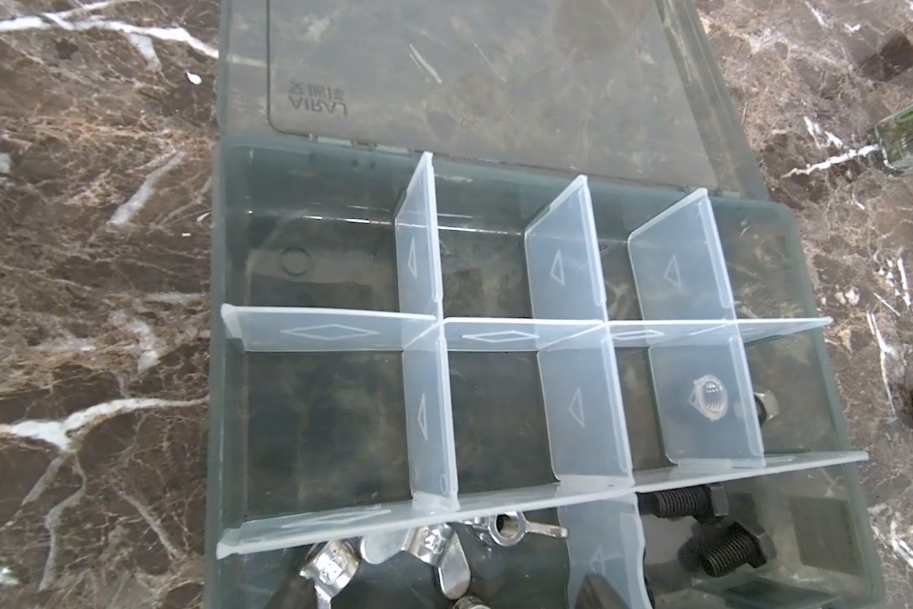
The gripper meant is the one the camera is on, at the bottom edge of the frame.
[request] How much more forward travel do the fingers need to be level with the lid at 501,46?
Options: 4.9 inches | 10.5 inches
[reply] 10.5 inches
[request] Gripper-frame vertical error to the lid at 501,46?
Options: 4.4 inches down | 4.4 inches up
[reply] 4.4 inches up
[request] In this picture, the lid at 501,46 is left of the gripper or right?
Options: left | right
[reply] right
